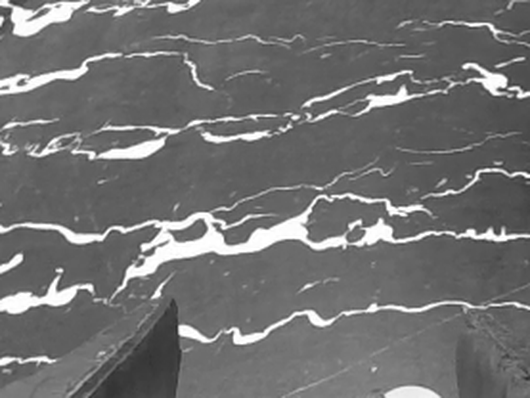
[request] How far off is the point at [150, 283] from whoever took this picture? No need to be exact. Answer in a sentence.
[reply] Measured from the camera, the point at [150, 283] is 25 centimetres away.
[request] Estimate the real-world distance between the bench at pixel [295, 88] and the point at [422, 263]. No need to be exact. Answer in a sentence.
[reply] The actual distance between the bench at pixel [295, 88] and the point at [422, 263] is close to 10 centimetres.
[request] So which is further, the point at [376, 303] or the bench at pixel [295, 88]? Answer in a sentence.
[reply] Looking at the point at [376, 303] and the bench at pixel [295, 88], the one further back is the bench at pixel [295, 88].
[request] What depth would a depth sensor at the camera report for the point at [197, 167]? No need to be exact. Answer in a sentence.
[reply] The camera is separated from the point at [197, 167] by 28 centimetres.
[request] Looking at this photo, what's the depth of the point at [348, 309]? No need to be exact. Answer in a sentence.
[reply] From the viewpoint of this photo, the point at [348, 309] is 22 centimetres away.
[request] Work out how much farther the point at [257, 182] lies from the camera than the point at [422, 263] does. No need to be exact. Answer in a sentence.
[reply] Relative to the point at [422, 263], the point at [257, 182] is further back by 4 centimetres.
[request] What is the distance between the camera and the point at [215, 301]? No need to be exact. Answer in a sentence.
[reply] The photo places the point at [215, 301] at a depth of 24 centimetres.
